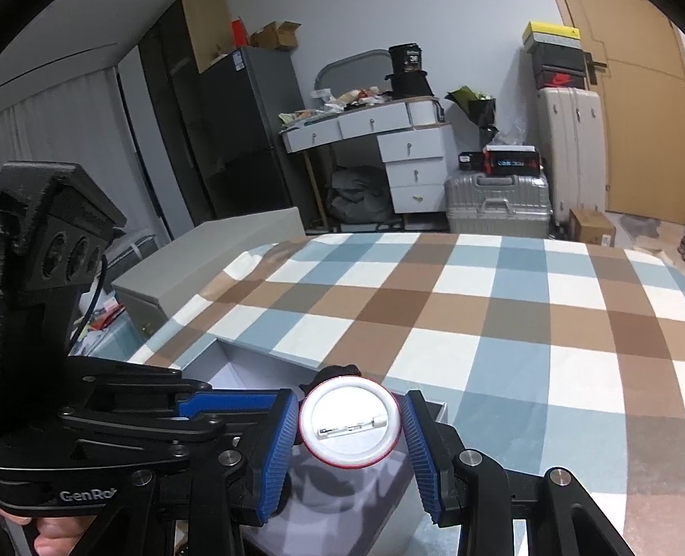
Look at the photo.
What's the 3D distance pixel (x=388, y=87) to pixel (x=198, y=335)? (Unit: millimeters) Approximately 1892 millimetres.
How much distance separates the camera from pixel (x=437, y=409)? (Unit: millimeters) Approximately 123 millimetres.
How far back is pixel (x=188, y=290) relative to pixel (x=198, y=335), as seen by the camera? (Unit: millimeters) Approximately 89 millimetres.
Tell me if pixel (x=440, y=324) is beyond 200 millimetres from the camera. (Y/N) Y.
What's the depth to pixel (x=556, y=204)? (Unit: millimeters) Approximately 1178 millimetres.
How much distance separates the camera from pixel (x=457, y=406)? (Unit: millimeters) Approximately 189 millimetres.
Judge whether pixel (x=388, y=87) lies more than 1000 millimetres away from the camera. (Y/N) Y.
